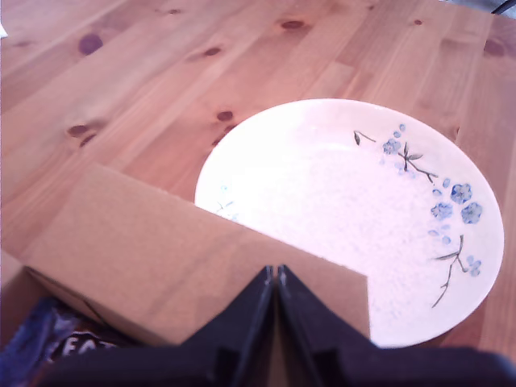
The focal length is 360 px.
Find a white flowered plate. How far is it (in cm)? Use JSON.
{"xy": [350, 181], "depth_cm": 28.1}
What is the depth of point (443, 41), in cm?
42.1
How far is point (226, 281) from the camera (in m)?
0.135
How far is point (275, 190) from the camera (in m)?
0.274
